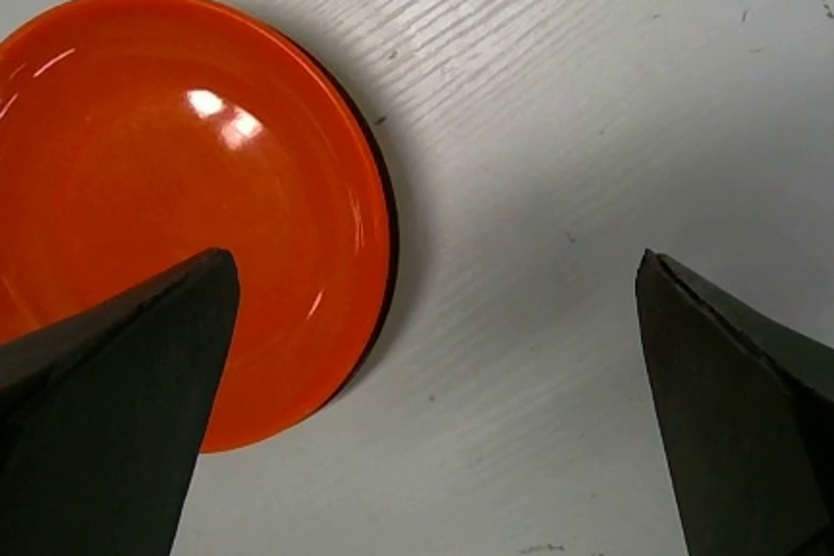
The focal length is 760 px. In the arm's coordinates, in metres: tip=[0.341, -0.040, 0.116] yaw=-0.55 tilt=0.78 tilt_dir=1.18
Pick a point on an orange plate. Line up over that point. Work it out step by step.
Orange plate: pixel (147, 128)
Going straight down, the gripper lands at: (498, 201)
Error right in the image ≈ -0.114 m
Error up in the image ≈ 0.024 m
Image right, in the arm's axes = (cos(yaw), sin(yaw)) = (cos(-0.55), sin(-0.55)) = (0.853, -0.523)
Image up, in the arm's axes = (-sin(yaw), cos(yaw)) = (0.523, 0.853)
Move = error right × image right + error up × image up = -0.114 × (0.853, -0.523) + 0.024 × (0.523, 0.853) = (-0.085, 0.080) m
New position = tip + move = (0.341, -0.040) + (-0.085, 0.080) = (0.256, 0.040) m
Length of the move = √((-0.085)² + 0.080²) = 0.117 m
Lined up already (within 0.02 m)? 0.117 ≥ 0.02, so no
